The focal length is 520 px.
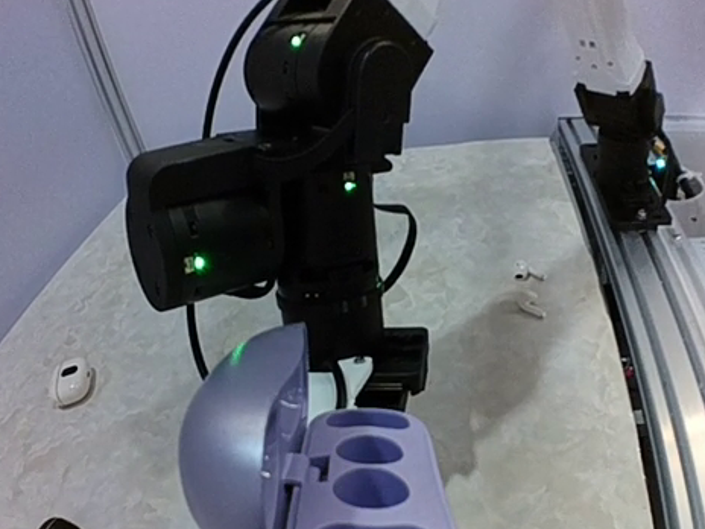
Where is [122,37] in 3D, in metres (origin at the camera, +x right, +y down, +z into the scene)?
(-0.394, -0.392, 0.771)

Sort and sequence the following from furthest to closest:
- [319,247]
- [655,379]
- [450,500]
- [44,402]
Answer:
[44,402]
[655,379]
[450,500]
[319,247]

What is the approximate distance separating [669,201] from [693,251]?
0.094 meters

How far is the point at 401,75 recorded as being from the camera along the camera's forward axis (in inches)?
8.68

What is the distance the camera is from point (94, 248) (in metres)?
0.712

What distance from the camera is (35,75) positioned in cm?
66.4

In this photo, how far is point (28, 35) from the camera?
0.640m

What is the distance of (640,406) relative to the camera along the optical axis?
320mm

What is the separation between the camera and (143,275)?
0.223 metres

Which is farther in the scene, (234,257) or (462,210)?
(462,210)

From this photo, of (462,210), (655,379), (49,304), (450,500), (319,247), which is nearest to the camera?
(319,247)

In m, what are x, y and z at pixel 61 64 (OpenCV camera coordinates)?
(-0.478, -0.333, 0.718)

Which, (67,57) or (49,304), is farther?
(67,57)

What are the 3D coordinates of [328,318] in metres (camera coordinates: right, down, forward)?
(-0.012, 0.027, 0.260)

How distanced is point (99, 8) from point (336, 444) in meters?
0.913

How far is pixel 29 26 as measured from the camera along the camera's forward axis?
0.641 meters

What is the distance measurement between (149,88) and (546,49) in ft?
2.131

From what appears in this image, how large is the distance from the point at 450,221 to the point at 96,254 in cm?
50.1

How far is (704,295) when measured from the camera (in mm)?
379

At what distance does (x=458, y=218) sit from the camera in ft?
1.835

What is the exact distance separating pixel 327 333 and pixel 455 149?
0.509m

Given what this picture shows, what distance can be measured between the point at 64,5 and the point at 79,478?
753 millimetres

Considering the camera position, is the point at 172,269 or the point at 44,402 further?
the point at 44,402
